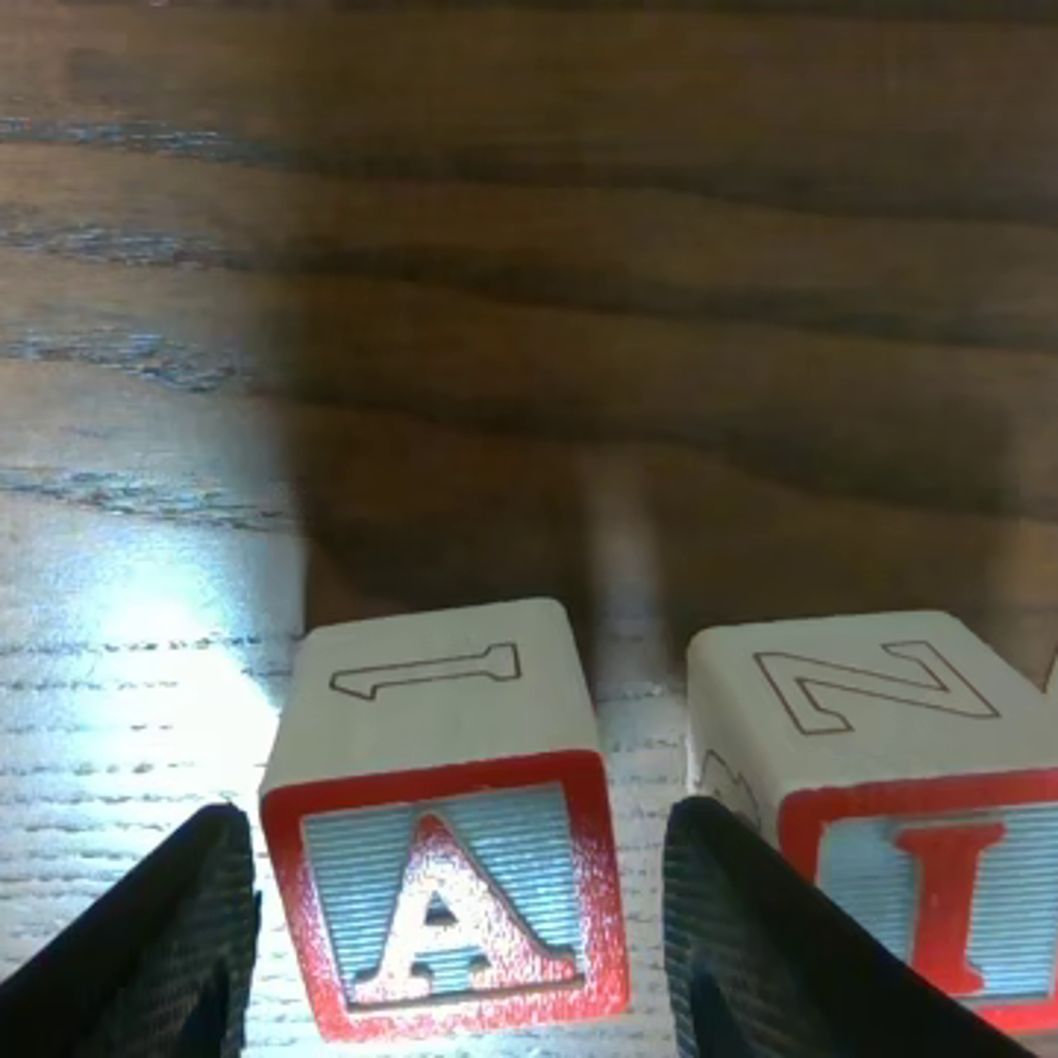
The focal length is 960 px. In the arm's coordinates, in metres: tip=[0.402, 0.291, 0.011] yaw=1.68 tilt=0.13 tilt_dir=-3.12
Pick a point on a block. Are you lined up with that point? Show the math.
Block: at (433, 794)
Going straight down, the gripper lands at: (444, 875)
Offset right in the image ~ -0.001 m
Offset up in the image ~ 0.017 m
Image right, in the arm's axes = (cos(yaw), sin(yaw)) = (cos(1.68), sin(1.68)) = (-0.109, 0.994)
Image up, in the arm's axes = (-sin(yaw), cos(yaw)) = (-0.994, -0.109)
Move = offset right * image right + offset up * image up = -0.001 * (-0.109, 0.994) + 0.017 * (-0.994, -0.109) = (-0.017, -0.003) m
Target = tip + move = (0.402, 0.291) + (-0.017, -0.003) = (0.385, 0.288) m
Length of the move = sqrt((-0.017)**2 + (-0.003)**2) = 0.017 m
Lined up (within 0.02 m)? 0.017 < 0.02, so yes
